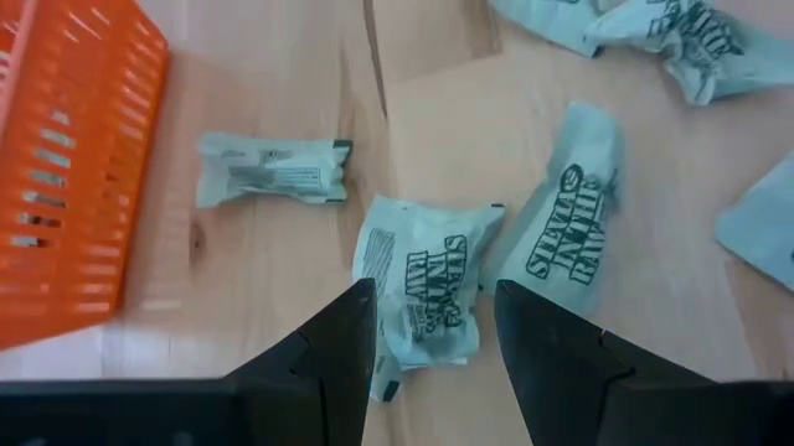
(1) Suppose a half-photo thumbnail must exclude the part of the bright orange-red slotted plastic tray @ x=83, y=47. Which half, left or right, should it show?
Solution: Right
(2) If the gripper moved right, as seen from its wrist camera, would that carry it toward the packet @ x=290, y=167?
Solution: No
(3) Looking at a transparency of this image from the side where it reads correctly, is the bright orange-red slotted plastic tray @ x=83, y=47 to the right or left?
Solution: Left
